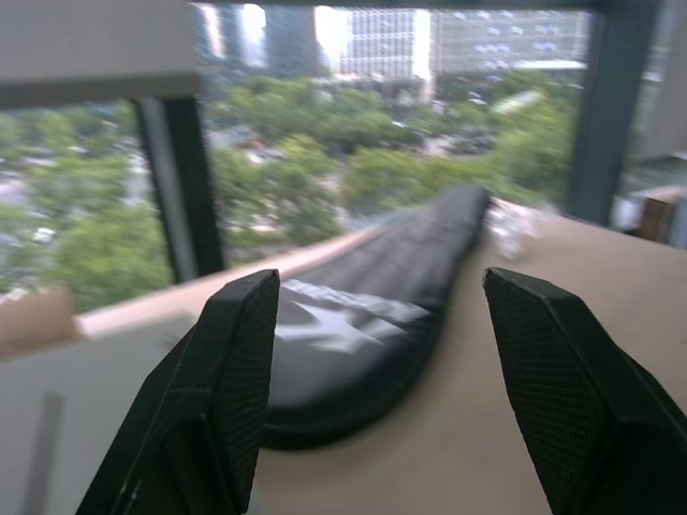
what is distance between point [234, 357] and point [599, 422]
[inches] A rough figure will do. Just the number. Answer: 2
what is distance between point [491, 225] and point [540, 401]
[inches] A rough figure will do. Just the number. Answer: 20
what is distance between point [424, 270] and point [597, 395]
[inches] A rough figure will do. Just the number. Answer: 13
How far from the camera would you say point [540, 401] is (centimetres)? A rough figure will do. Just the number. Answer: 8
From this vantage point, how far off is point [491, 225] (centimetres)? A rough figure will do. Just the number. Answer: 56
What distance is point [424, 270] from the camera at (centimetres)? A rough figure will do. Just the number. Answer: 40
